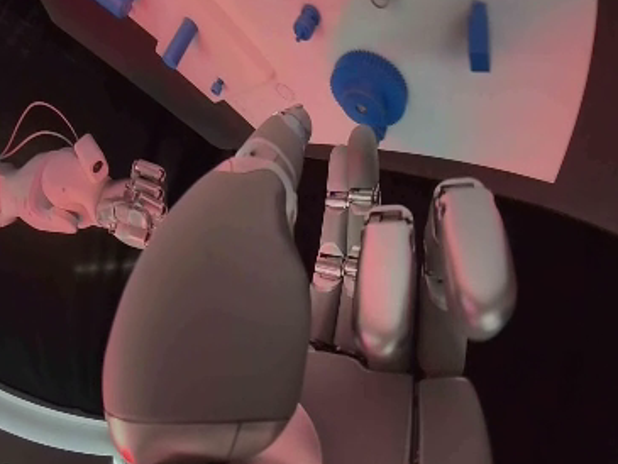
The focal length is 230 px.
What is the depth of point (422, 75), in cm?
13.8
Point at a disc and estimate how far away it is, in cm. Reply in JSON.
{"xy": [368, 88], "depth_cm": 15.6}
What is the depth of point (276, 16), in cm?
15.6
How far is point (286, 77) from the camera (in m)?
0.226
